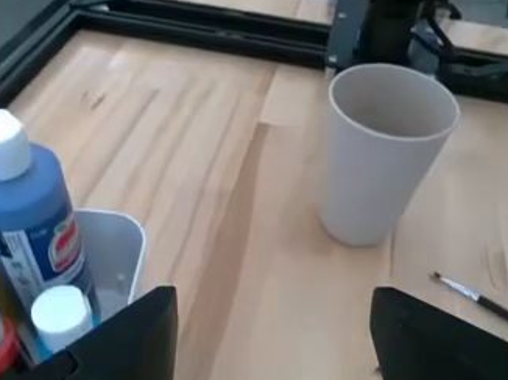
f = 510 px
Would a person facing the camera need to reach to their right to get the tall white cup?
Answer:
No
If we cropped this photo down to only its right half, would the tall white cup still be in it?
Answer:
Yes
